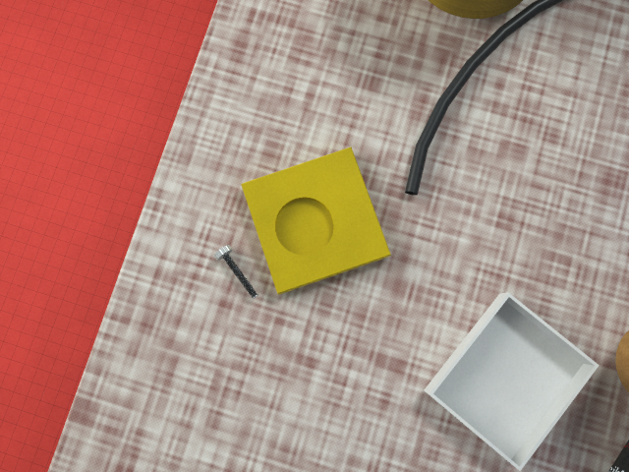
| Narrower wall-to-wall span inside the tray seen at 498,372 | 5.2 centimeters |
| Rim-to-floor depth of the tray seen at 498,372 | 1.1 centimeters |
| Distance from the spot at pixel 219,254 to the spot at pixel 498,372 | 15.4 centimeters |
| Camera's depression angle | 82° |
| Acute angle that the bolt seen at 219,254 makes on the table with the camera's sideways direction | 53° |
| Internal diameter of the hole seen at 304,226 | 3.0 centimeters |
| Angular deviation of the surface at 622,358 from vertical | 0° |
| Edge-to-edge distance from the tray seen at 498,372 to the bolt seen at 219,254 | 9.7 centimeters |
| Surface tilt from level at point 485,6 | 90° |
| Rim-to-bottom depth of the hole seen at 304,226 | 0.4 centimeters |
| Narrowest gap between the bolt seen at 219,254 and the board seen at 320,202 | 0.9 centimeters |
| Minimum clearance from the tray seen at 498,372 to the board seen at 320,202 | 5.6 centimeters |
